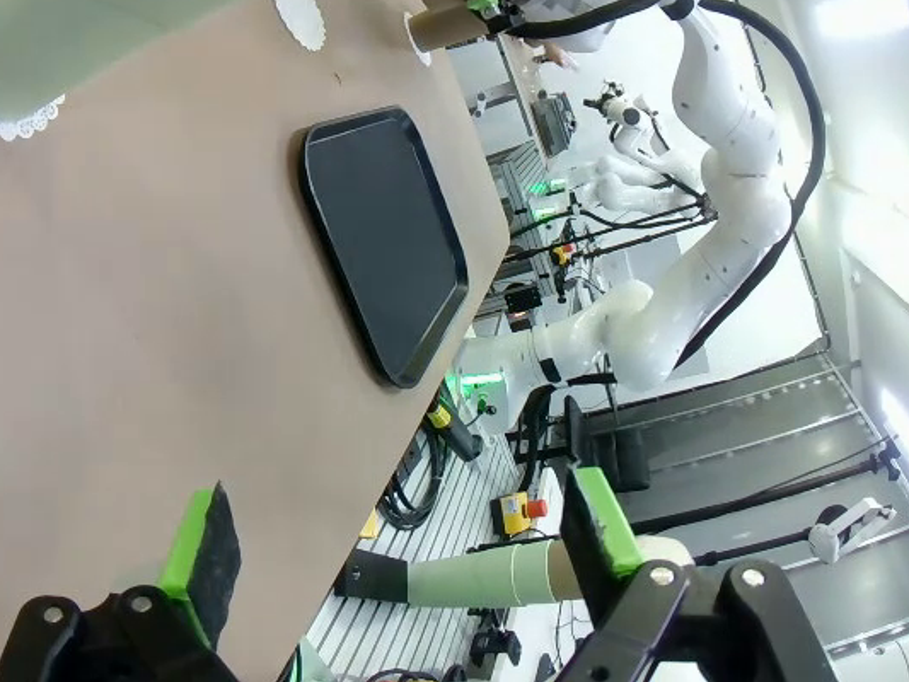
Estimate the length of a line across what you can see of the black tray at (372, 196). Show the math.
True size ≈ 28.4 cm
Edges: (345, 119), (433, 354)
Size in pixels = √((433 - 345)² + (354 - 119)²) = 251 px
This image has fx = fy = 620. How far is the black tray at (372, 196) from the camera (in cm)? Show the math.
Depth = focal length × true size / size in pixels = 620 × 28.4 / 251 = 70.2 cm
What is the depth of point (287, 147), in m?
0.544
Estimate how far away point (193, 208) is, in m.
0.391
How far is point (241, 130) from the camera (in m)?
0.478
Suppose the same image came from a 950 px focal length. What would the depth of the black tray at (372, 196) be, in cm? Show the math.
Depth = focal length × true size / size in pixels = 950 × 28.4 / 251 = 107.5 cm
